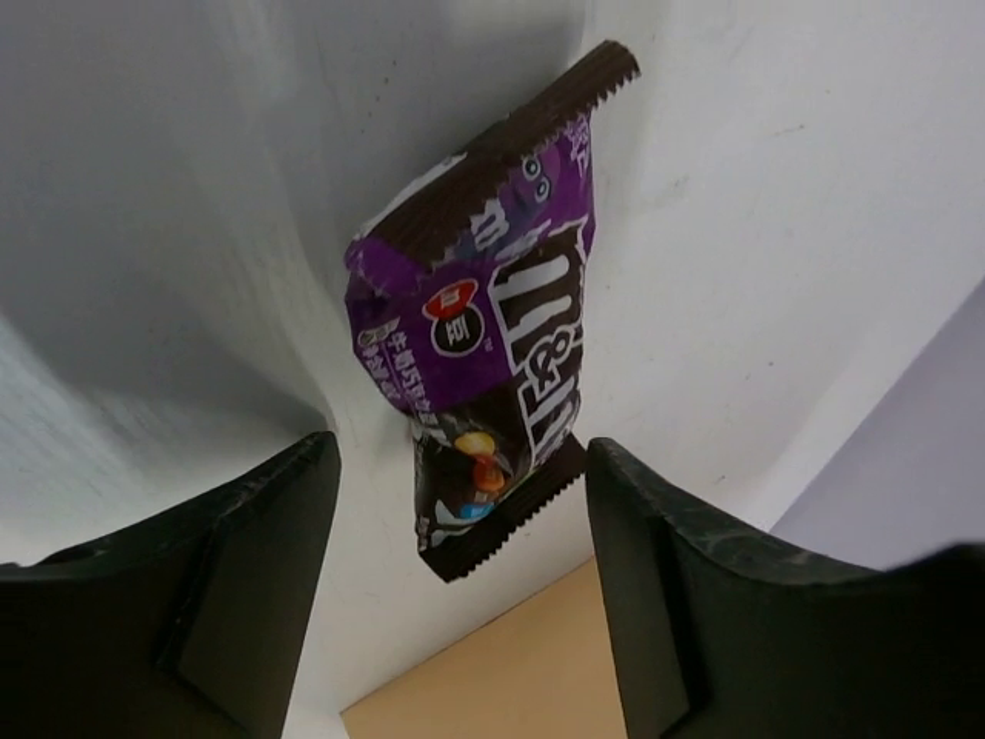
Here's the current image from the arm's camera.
How far is it from the fingertips to the dark wrapper (millimetres)? Answer: That's about 50 mm.
